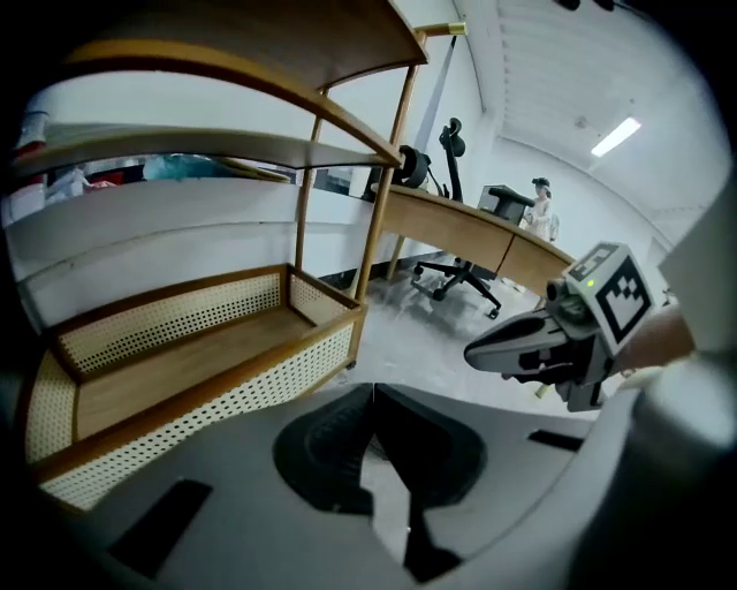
**Question:** Which is closer to the camera if you compare the spot at (516, 339) and the office chair at (462, 277)?
**Answer:** The spot at (516, 339).

**Question:** What distance is the spot at (272, 358) from the camera at?
**Answer:** Approximately 0.194 m.

**Question:** Between the office chair at (462, 277) and the spot at (393, 379), how far is it?
**Answer:** Approximately 0.912 m.

**Question:** How far away from the viewer does the spot at (434, 368) sit?
**Answer:** Approximately 0.498 m.

**Question:** please estimate depth for the spot at (385, 136)
**Answer:** Approximately 0.781 m.

**Question:** Does the spot at (372, 375) sit beyond the 0.7 m mark from the camera?
**Answer:** Nope.

**Question:** Work out how far the spot at (411, 373) is from the camera's viewpoint.
**Answer:** Approximately 0.462 m.

